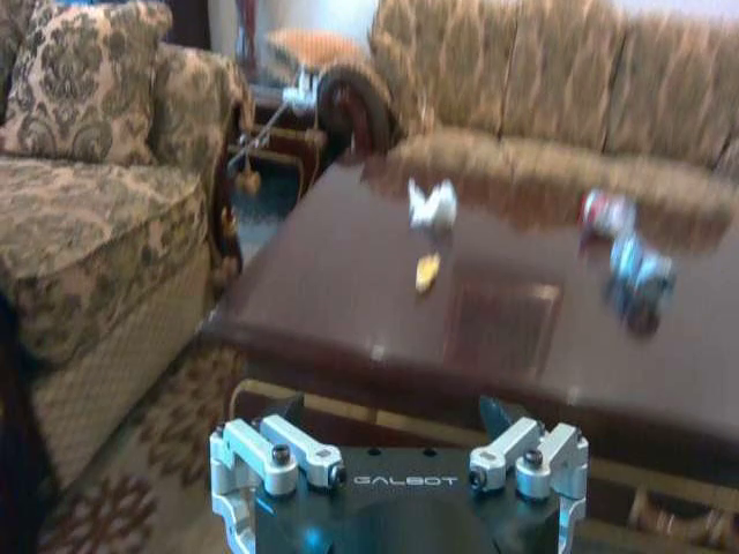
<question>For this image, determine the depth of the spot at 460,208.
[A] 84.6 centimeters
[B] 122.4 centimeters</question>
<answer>A</answer>
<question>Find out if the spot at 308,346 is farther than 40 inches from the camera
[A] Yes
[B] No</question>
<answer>B</answer>
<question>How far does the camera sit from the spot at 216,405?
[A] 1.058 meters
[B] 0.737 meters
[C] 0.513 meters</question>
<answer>A</answer>
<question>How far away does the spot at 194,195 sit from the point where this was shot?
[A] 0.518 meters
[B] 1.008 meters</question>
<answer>B</answer>
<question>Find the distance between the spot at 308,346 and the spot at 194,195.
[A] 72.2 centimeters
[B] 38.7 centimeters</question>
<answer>A</answer>
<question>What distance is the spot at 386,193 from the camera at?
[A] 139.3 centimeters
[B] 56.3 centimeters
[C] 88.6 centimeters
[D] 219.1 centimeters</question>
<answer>C</answer>
